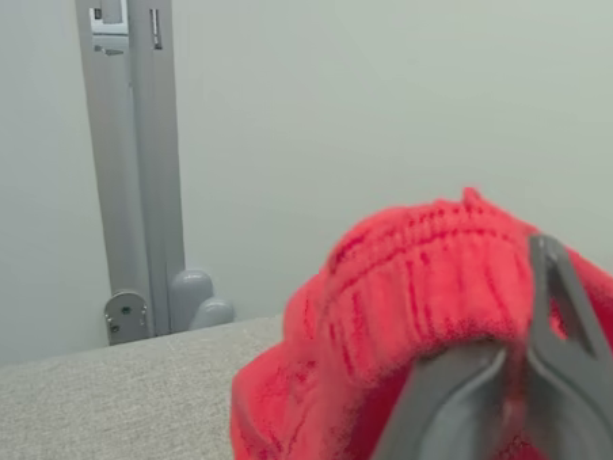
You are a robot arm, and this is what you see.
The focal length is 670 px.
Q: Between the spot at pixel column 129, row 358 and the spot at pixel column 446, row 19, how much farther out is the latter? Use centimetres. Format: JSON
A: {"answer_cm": 31.7}
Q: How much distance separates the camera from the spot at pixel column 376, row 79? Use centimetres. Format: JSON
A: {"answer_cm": 71.4}
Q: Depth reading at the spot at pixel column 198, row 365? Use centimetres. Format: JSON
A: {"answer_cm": 37.5}
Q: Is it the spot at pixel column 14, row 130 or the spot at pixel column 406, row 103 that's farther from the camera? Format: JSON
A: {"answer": "spot at pixel column 406, row 103"}
